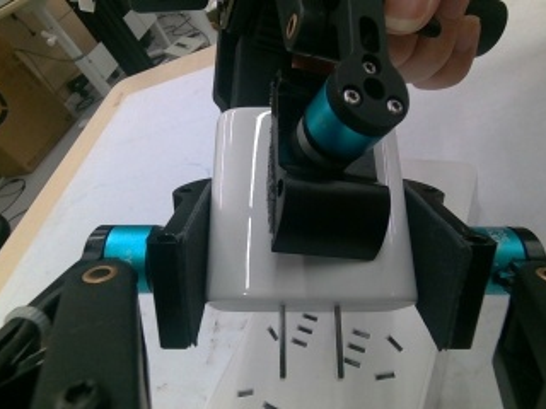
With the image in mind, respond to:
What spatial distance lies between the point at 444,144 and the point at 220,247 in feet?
0.695

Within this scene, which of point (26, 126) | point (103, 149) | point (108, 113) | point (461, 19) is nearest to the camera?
point (461, 19)

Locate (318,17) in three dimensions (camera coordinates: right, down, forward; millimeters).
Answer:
(13, -53, 104)

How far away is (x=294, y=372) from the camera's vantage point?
0.162 metres

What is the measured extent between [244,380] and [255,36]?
0.149 metres

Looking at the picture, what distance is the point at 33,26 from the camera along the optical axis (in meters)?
2.283

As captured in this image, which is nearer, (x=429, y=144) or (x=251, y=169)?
(x=251, y=169)

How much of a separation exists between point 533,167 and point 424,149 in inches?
2.54

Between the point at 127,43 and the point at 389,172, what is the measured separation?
4.808 feet

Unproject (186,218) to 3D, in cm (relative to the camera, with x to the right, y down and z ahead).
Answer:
(-1.9, 0.3, 8.1)

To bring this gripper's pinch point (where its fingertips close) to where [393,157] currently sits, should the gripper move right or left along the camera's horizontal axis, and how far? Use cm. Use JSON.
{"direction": "right", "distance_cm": 2.2}

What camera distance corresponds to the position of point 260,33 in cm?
14.6

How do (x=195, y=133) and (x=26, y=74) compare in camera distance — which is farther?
(x=26, y=74)

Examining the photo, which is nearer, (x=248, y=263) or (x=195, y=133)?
(x=248, y=263)

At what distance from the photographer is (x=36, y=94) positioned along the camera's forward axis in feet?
7.570

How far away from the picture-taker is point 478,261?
72mm

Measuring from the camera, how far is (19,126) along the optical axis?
2.192 metres

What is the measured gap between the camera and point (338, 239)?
0.267ft

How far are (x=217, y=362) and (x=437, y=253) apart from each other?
167 mm

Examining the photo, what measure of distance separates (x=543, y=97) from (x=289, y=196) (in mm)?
252

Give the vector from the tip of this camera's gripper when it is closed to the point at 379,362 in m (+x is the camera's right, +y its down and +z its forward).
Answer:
(0.035, 0.057, 0.038)

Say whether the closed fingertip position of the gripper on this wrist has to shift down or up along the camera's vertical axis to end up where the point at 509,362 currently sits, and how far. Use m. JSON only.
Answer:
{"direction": "down", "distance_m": 0.023}

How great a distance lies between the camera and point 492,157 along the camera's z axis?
0.229 meters

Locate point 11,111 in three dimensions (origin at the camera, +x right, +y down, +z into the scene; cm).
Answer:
(-154.2, -54.8, 215.7)

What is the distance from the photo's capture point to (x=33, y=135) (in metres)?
2.262

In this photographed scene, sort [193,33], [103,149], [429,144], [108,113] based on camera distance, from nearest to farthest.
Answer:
[429,144]
[103,149]
[108,113]
[193,33]

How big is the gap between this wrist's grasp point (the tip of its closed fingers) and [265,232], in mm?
25
